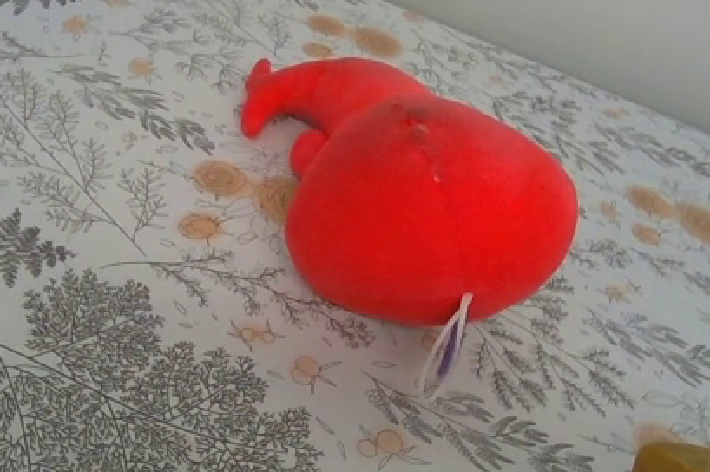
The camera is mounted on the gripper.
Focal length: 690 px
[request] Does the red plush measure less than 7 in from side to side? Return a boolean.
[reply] true
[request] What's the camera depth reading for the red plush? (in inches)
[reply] 11 in
